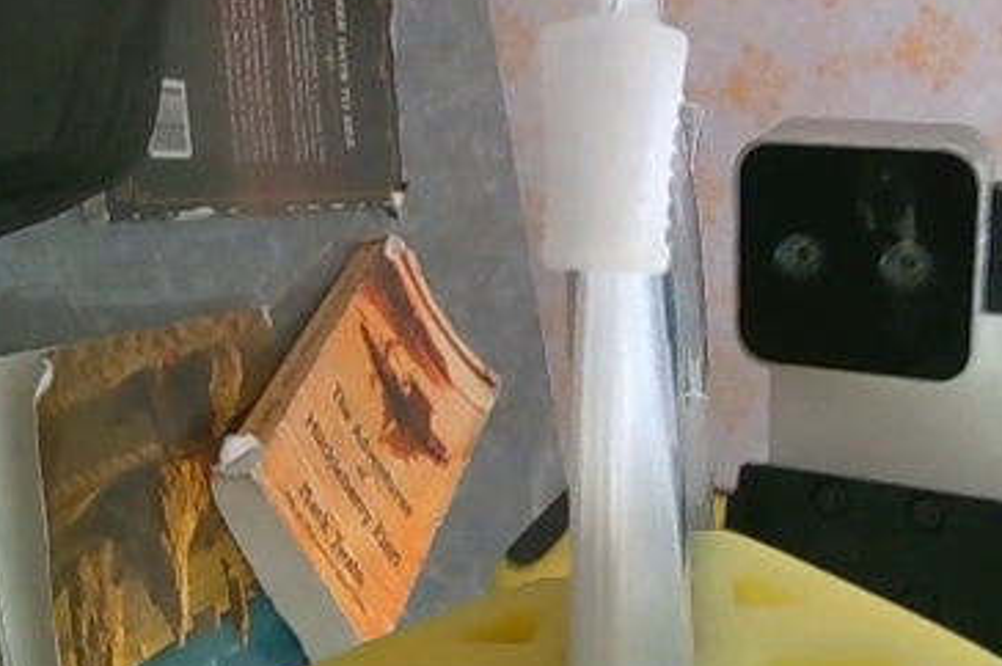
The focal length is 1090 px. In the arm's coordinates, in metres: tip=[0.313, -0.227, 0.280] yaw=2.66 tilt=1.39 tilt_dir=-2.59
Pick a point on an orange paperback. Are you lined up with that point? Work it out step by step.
Orange paperback: pixel (367, 433)
Going straight down, the gripper lands: left of the picture
Error right in the picture ≈ 0.296 m
Error up in the picture ≈ 0.144 m
Picture right, in the arm's axes = (cos(yaw), sin(yaw)) = (cos(2.66), sin(2.66)) = (-0.886, 0.463)
Picture up, in the arm's axes = (-sin(yaw), cos(yaw)) = (-0.463, -0.886)
Move = error right * picture right + error up * picture up = 0.296 * (-0.886, 0.463) + 0.144 * (-0.463, -0.886) = (-0.329, 0.009) m
Target = tip + move = (0.313, -0.227) + (-0.329, 0.009) = (-0.016, -0.218) m
Length of the move = sqrt((-0.329)^2 + 0.009^2) = 0.329 m
Lined up (within 0.02 m)? 0.329 >= 0.02, so no
